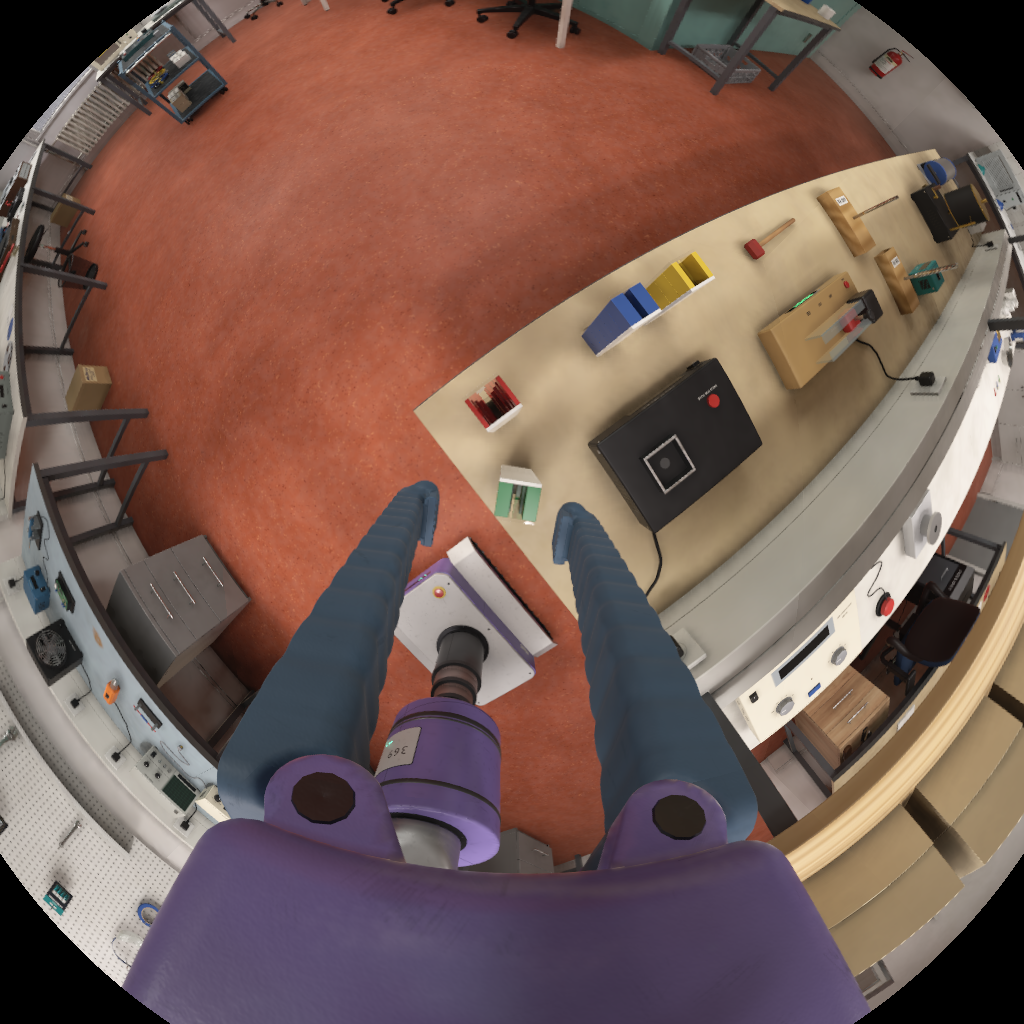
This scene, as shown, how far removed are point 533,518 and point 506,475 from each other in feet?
0.201

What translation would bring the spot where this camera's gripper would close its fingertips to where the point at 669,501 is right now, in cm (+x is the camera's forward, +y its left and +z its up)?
(20.3, -24.2, 2.3)

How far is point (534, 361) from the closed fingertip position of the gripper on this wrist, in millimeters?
329

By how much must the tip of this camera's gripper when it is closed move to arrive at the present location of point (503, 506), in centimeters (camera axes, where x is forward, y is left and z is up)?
(9.9, -0.3, 1.3)

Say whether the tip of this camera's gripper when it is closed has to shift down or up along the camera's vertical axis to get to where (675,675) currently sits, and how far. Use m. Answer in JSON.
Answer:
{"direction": "down", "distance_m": 0.037}

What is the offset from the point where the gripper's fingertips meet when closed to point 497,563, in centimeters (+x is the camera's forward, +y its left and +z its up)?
(118.7, 4.6, -20.1)

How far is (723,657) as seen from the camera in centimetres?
43.5

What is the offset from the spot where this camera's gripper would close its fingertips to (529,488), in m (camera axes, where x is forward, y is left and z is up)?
(0.095, -0.031, 0.033)

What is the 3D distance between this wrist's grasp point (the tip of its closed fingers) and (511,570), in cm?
121.7

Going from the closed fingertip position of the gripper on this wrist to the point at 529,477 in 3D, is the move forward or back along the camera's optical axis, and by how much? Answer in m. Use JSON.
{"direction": "forward", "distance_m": 0.142}

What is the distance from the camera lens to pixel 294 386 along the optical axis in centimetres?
131.7

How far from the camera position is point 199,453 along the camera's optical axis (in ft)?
4.453

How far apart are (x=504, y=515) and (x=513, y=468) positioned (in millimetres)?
141

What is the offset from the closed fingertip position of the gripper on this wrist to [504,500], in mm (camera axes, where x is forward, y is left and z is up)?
(98, -5, 20)

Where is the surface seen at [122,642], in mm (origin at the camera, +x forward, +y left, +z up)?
(713, 1353, -453)

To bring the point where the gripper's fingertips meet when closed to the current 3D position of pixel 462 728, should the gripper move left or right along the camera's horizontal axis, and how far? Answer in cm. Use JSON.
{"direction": "left", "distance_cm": 10.0}

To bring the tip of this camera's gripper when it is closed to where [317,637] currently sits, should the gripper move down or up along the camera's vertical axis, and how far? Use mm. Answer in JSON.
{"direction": "down", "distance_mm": 24}

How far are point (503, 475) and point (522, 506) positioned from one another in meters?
0.042

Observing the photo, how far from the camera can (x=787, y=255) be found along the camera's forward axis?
47.5cm

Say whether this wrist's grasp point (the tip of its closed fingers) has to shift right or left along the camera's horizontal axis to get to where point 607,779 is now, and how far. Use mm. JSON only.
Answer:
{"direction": "right", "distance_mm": 37}
